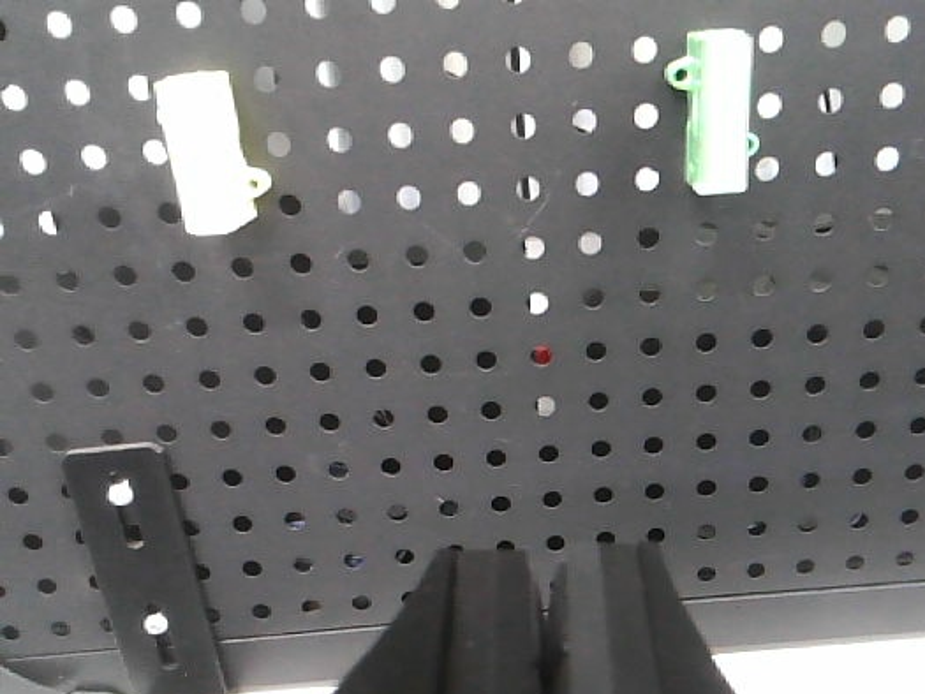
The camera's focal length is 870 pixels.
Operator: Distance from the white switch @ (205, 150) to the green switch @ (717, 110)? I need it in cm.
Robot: About 12.6 cm.
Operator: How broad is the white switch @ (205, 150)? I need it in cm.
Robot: About 1.8 cm.
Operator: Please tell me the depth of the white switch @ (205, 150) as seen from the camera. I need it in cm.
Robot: About 21.3 cm.
